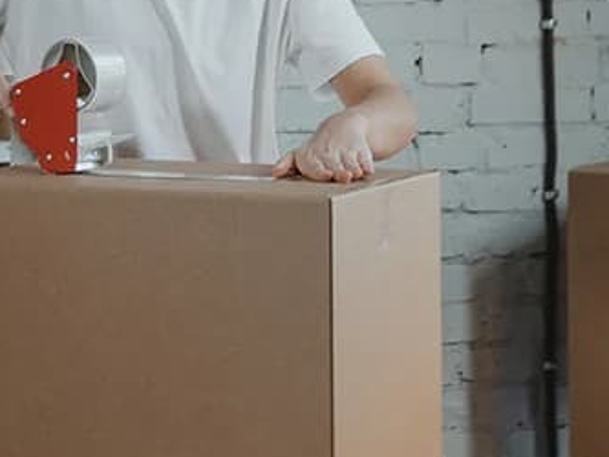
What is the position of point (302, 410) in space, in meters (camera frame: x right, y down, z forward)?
(0.00, 0.15, 1.56)

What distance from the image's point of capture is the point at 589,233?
10.9ft

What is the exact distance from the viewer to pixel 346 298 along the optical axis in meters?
1.56

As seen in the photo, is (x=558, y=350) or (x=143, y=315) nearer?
(x=143, y=315)

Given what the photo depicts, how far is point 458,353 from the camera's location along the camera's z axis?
3644mm

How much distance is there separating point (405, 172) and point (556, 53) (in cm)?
196

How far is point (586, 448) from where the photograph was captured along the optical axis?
3.38 m

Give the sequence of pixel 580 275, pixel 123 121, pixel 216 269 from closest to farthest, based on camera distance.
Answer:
pixel 216 269 → pixel 123 121 → pixel 580 275

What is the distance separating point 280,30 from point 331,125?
584mm

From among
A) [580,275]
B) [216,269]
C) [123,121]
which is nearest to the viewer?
[216,269]

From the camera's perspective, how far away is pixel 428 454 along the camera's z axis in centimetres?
174

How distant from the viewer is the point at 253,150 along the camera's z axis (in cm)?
234

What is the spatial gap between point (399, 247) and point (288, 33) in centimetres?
77

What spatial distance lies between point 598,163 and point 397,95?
130 cm

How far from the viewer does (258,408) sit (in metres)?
1.57

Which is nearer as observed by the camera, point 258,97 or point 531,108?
point 258,97

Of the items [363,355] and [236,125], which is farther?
[236,125]

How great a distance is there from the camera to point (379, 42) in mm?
3522

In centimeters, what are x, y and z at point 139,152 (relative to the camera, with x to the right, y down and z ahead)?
(-19, -9, 221)

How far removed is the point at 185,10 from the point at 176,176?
0.64 m

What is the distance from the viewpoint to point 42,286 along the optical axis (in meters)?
1.64

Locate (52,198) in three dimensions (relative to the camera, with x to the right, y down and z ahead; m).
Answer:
(-0.21, -0.03, 1.63)

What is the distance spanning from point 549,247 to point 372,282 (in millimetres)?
2103
